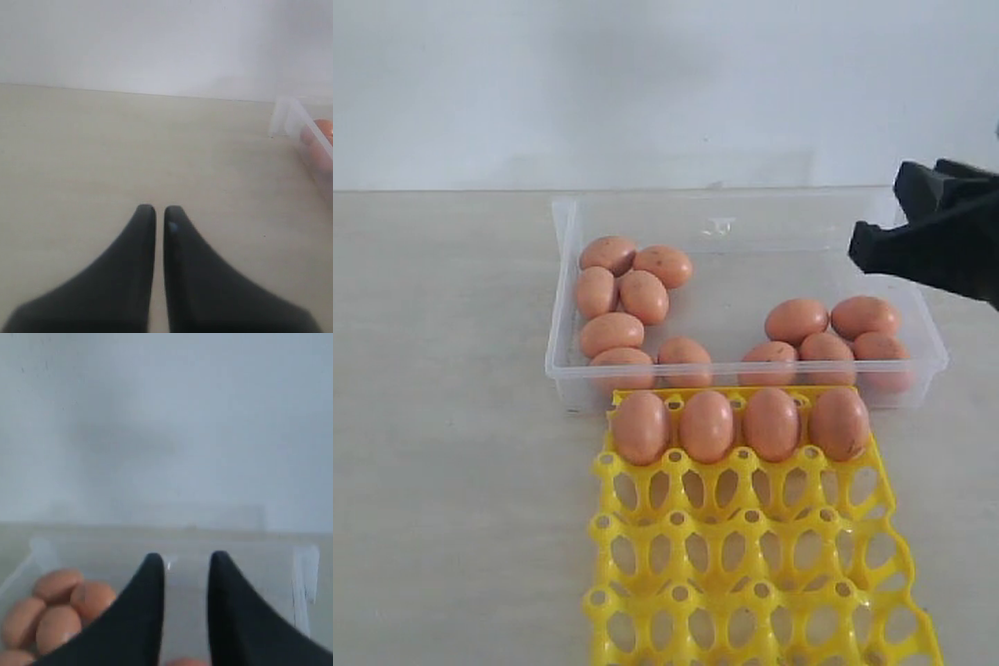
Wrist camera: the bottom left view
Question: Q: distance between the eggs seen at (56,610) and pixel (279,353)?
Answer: I get 373mm.

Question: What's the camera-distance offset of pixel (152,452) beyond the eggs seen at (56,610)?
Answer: 135mm.

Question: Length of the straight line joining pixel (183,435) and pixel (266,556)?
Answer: About 196mm apart.

